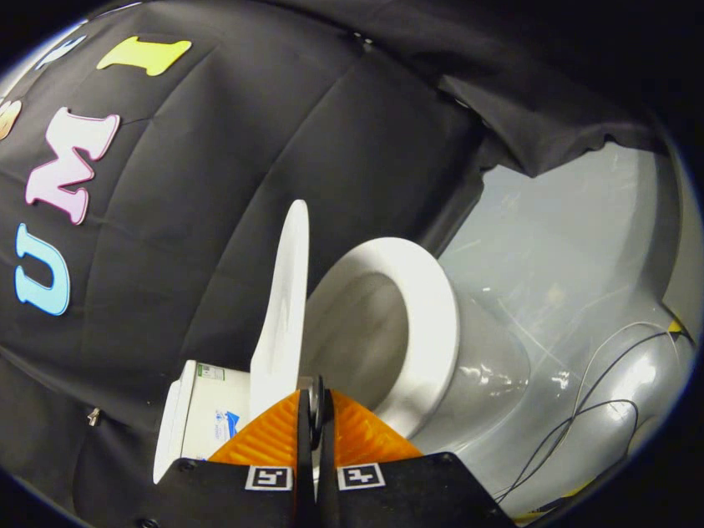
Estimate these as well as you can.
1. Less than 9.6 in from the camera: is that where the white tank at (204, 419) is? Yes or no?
no
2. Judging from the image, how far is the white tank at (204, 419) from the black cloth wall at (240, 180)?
27 in
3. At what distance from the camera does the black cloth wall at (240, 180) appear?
26 in
